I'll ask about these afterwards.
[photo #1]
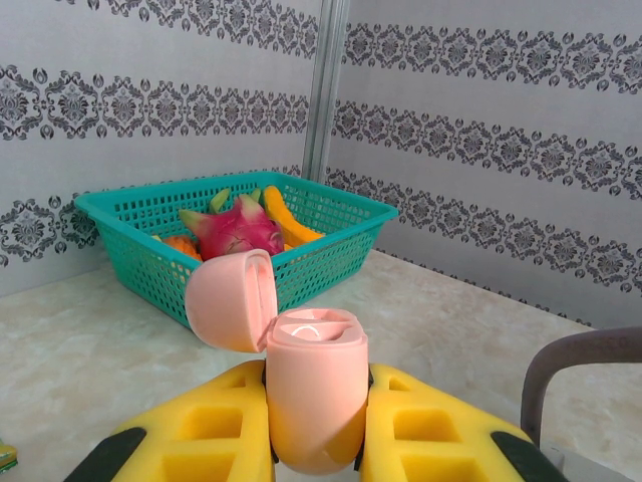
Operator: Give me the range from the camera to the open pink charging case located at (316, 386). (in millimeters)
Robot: 69 mm
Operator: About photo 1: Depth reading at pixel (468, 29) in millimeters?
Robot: 612 mm
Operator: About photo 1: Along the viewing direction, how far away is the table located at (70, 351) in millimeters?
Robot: 362 mm
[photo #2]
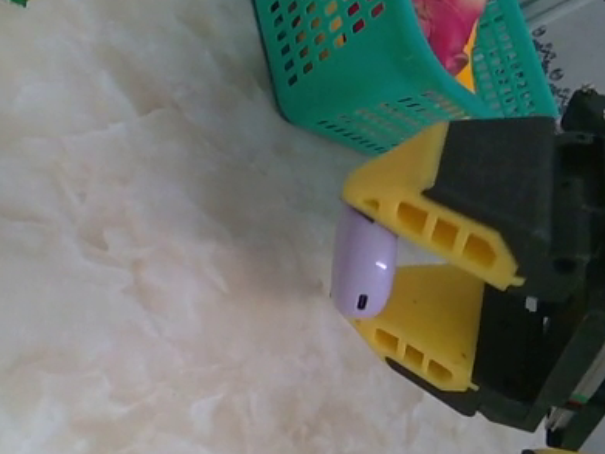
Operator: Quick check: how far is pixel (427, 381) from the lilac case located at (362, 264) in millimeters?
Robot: 61 mm
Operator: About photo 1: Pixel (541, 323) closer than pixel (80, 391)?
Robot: no
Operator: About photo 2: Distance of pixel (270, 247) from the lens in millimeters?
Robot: 328 mm
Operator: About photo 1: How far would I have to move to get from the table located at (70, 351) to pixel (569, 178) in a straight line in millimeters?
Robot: 674 mm
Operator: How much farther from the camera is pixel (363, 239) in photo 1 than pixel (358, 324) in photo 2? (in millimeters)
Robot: 289 mm
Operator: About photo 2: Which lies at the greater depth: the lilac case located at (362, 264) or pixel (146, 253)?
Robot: pixel (146, 253)
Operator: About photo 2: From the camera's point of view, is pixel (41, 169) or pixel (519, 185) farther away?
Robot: pixel (41, 169)
